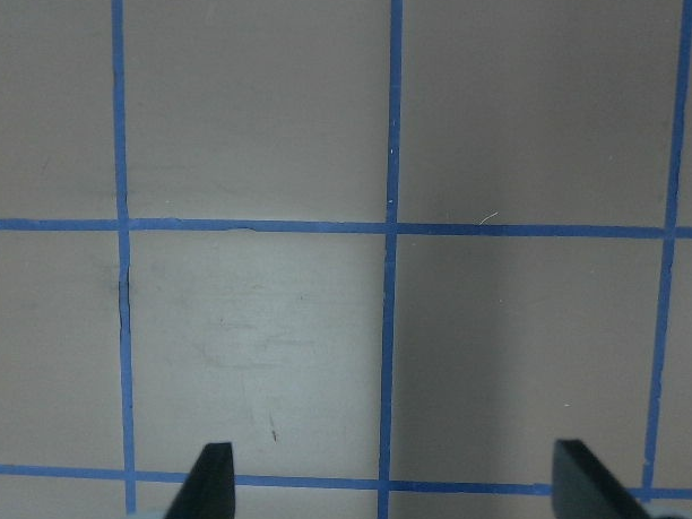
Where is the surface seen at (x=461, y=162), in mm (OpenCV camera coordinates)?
(101, -85, 454)

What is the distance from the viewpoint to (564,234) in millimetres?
456

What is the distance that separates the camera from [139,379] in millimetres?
489

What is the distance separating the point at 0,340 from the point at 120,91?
25.9 cm

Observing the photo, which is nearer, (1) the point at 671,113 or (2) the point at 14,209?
(1) the point at 671,113

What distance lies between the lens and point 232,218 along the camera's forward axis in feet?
1.540

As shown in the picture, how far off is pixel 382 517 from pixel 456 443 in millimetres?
100

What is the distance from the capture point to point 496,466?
0.480 m

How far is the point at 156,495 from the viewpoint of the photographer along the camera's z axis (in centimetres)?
50.0

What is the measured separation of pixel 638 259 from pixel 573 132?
12.4 centimetres

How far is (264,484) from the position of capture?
1.619ft

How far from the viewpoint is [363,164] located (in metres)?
0.459

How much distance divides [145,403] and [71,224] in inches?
7.00

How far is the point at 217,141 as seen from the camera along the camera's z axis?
1.519 feet

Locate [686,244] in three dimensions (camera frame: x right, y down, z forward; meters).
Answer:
(0.296, -0.013, 0.451)

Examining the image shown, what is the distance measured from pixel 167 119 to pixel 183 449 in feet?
0.999

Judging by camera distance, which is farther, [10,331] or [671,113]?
[10,331]

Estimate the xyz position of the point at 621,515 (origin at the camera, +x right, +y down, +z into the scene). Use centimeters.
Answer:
(5.8, 5.4, 10.9)

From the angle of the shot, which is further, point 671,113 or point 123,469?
point 123,469

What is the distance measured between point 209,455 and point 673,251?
45.3 cm

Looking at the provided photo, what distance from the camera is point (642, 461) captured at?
0.472 metres
